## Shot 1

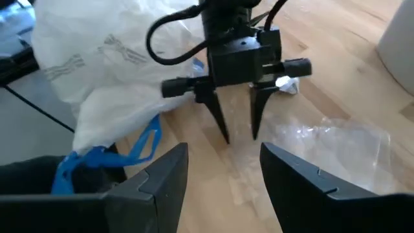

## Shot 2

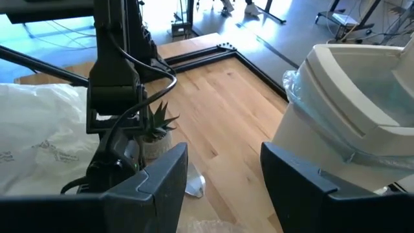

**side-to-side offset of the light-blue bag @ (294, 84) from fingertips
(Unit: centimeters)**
Right by 12.9 centimeters.

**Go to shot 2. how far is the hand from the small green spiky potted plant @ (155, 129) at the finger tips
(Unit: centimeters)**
Approximately 36.7 centimeters.

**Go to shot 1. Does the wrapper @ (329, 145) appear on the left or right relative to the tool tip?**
Right.

